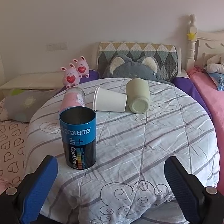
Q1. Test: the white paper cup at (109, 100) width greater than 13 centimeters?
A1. no

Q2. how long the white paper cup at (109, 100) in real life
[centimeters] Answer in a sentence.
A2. Along its longest axis, the white paper cup at (109, 100) measures 9.5 centimeters.

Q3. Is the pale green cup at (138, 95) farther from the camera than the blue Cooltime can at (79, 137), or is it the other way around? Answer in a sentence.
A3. Checking the pale green cup at (138, 95) against the blue Cooltime can at (79, 137), the farther from the camera turns out to be the pale green cup.

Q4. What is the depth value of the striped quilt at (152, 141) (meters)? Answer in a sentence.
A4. The camera is separated from the striped quilt at (152, 141) by 0.362 meters.

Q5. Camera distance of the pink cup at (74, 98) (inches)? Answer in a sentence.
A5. Looking through the camera, the pink cup at (74, 98) is about 16.9 inches away.

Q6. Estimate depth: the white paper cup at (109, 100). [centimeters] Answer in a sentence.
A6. The white paper cup at (109, 100) lies at roughly 45.3 centimeters from the camera.

